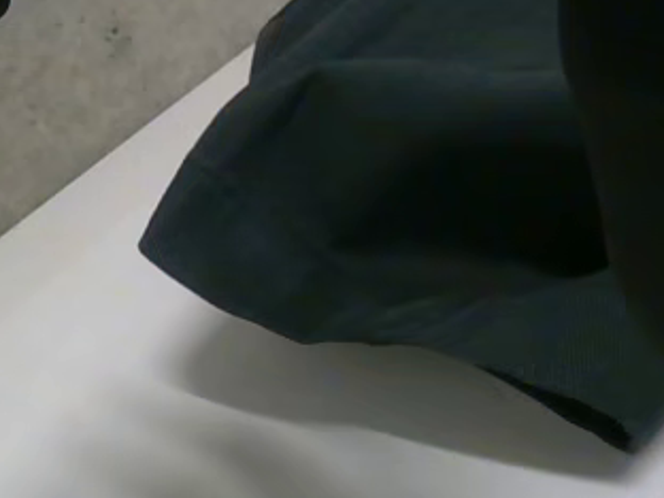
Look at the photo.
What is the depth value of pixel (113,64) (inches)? The depth is 26 inches.
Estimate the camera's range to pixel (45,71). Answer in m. The camera is 0.63 metres from pixel (45,71).
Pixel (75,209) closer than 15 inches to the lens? No
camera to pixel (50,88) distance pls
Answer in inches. That's 25 inches.
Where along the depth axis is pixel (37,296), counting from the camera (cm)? That's 46 centimetres.
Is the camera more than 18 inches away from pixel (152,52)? Yes
